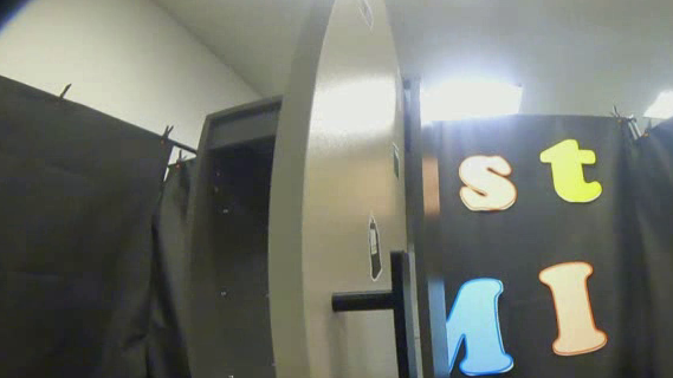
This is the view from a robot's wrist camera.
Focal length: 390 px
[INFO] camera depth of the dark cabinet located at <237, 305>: 67.7 centimetres.
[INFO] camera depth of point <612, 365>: 72.3 centimetres.
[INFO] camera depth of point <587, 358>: 76.1 centimetres.
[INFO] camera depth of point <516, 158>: 116.6 centimetres.
